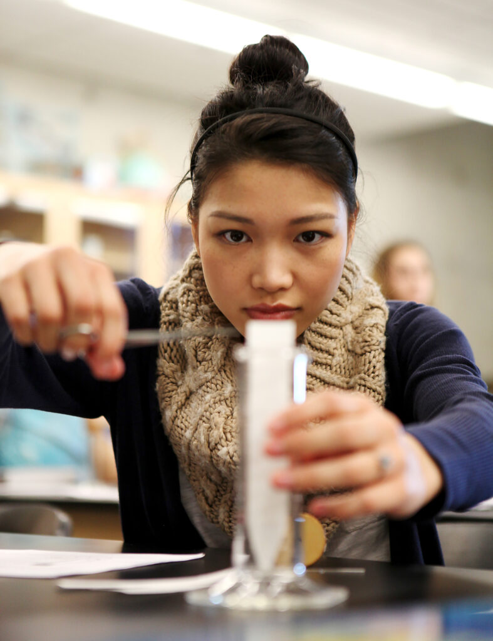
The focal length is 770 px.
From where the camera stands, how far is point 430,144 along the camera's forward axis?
445 centimetres

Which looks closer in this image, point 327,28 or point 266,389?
point 266,389

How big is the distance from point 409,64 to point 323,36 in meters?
0.49

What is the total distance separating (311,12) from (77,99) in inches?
47.9

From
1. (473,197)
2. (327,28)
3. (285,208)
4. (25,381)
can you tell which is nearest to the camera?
(285,208)

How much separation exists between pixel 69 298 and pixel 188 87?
3.30 m

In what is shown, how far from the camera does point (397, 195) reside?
177 inches

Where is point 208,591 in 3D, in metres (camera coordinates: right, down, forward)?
(-0.03, 0.19, 0.55)

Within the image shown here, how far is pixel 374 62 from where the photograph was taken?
3.22 metres

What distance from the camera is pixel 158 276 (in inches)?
130

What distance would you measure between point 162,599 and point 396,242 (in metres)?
2.60

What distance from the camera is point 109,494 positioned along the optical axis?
2.03 meters

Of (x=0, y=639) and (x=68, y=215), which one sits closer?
(x=0, y=639)

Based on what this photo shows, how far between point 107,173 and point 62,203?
244mm

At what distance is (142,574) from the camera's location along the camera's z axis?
0.65 metres

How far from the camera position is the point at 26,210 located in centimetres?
299

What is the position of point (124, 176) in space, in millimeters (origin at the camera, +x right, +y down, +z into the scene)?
(-511, -607, 3234)

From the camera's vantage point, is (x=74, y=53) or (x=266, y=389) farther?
(x=74, y=53)

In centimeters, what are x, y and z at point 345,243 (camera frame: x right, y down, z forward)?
(12, -9, 90)

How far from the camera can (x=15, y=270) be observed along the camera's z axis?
588 mm

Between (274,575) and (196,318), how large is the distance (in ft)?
1.85

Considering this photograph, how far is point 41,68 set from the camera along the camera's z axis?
3393mm

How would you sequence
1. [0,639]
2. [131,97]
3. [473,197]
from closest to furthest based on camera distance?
[0,639]
[131,97]
[473,197]
